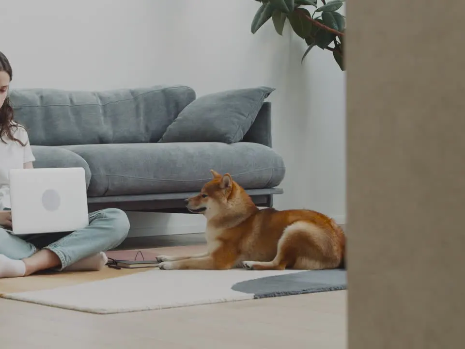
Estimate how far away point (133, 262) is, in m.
3.105
